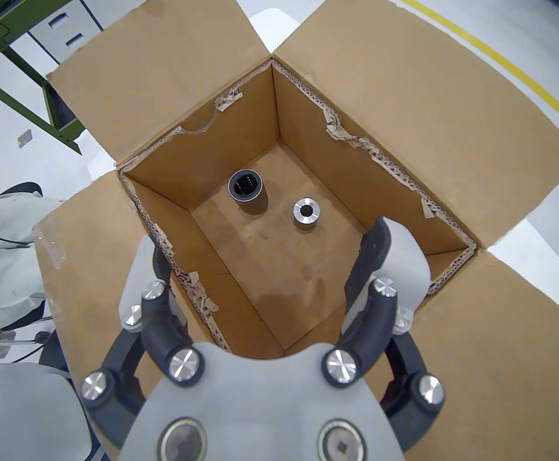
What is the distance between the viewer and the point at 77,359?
17.2 cm

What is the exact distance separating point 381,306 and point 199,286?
17.7 centimetres

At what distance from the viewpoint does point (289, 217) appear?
0.350 meters

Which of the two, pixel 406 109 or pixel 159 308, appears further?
pixel 406 109

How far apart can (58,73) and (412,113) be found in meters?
0.362

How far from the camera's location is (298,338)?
0.303 m

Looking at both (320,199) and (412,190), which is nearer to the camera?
(412,190)

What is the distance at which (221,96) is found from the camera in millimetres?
244

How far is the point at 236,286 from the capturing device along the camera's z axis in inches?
12.66

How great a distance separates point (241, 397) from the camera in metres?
0.051

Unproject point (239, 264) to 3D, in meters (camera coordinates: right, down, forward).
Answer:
(-0.053, 0.072, 0.340)

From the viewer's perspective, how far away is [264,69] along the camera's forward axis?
24.8cm

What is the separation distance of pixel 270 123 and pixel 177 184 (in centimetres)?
17.4

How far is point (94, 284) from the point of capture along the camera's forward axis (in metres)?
0.191

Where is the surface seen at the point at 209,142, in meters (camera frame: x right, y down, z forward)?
(-0.085, -0.107, 0.285)

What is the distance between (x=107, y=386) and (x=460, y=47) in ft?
1.098

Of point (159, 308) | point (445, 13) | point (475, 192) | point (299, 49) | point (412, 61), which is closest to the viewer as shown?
point (159, 308)

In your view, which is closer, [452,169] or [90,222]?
[452,169]

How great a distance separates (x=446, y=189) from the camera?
0.174 metres

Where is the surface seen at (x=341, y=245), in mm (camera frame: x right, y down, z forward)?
(110, 39, 327)

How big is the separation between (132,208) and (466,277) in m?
0.315

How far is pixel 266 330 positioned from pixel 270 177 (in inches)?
9.71

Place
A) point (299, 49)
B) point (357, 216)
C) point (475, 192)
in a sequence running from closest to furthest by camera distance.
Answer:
point (475, 192)
point (299, 49)
point (357, 216)
